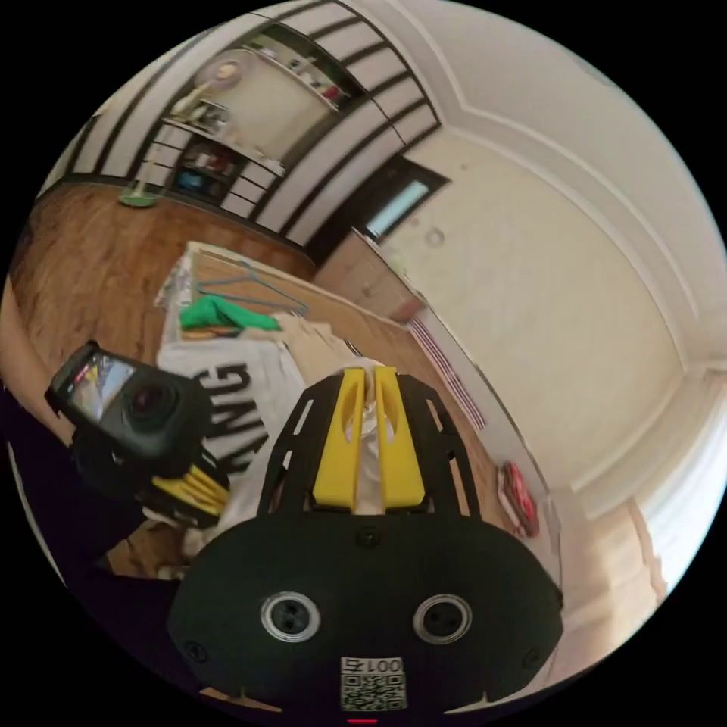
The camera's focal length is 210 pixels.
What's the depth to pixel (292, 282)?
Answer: That's 102.4 cm.
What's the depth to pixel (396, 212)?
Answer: That's 242.6 cm.
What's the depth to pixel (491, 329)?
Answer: That's 189.7 cm.
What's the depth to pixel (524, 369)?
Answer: That's 174.4 cm.
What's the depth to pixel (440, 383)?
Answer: That's 194.2 cm.
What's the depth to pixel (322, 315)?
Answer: That's 106.7 cm.
